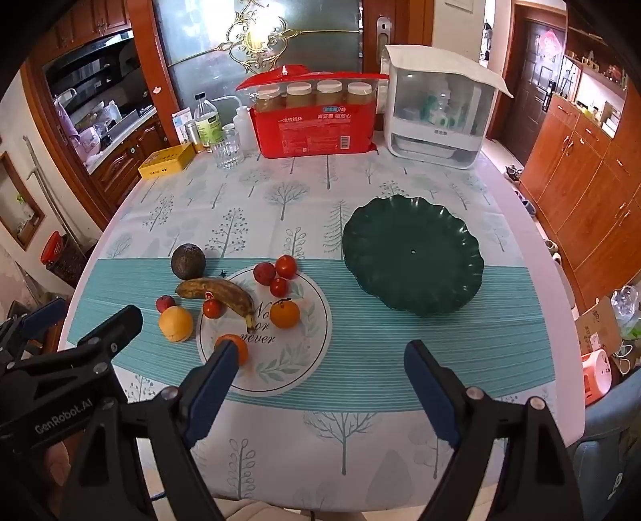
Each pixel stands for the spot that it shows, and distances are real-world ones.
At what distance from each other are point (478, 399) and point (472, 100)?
612 millimetres

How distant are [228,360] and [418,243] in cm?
36.7

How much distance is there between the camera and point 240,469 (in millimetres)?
226

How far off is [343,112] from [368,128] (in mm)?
83

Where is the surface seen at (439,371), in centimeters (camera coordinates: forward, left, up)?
(8.6, -4.8, -3.9)

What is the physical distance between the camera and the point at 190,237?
1.441 ft

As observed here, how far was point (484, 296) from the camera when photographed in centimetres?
33.9

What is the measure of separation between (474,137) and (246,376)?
673mm

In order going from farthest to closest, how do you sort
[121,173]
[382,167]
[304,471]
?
[121,173] > [382,167] > [304,471]

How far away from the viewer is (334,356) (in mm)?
309

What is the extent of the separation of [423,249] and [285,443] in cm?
35.7

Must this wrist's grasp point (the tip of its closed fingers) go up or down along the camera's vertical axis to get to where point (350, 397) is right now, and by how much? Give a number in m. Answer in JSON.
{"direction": "down", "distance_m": 0.116}

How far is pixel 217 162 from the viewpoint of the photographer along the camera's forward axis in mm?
565

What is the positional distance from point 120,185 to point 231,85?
116.8 centimetres

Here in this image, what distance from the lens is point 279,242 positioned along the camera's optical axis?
0.417 metres

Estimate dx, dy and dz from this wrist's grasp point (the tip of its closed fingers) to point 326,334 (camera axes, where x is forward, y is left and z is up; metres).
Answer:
(0.197, -0.006, -0.044)

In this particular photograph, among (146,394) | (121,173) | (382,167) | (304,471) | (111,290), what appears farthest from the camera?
(121,173)

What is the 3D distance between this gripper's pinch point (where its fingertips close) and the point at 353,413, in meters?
0.196

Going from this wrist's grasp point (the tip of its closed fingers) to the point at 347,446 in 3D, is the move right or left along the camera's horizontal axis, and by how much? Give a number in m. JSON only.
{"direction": "right", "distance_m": 0.031}

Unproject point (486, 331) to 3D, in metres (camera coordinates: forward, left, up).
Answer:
(0.308, -0.254, -0.086)

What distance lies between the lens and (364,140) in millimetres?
534

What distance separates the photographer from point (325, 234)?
421 mm

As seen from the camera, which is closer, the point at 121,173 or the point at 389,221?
the point at 389,221

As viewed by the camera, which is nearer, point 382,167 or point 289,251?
point 289,251

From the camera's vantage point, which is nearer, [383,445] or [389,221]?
[383,445]

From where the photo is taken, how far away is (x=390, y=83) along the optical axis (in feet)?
1.324

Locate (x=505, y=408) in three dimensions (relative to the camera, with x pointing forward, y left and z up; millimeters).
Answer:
(61, -68, -49)
